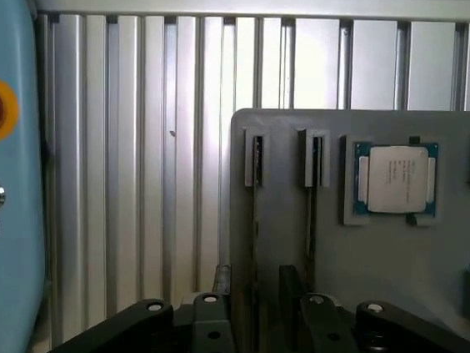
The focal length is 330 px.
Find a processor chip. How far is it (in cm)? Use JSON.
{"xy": [398, 170], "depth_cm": 20.5}
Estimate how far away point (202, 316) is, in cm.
9.5
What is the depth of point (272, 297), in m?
0.223
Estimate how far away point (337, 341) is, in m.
0.080
